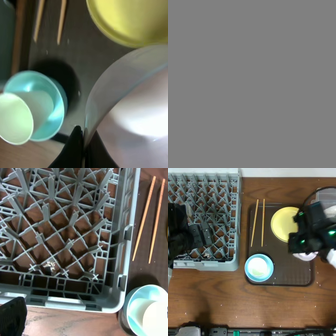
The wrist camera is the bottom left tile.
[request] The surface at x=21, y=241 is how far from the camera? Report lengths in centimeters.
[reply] 33.4 centimeters
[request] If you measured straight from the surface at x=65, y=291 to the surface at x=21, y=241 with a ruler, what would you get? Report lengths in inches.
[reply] 5.6 inches
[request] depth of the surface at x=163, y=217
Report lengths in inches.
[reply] 16.2 inches
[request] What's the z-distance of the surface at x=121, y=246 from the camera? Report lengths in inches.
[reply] 12.0 inches
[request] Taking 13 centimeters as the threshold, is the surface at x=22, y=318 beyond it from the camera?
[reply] no
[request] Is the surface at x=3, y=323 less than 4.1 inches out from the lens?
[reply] yes
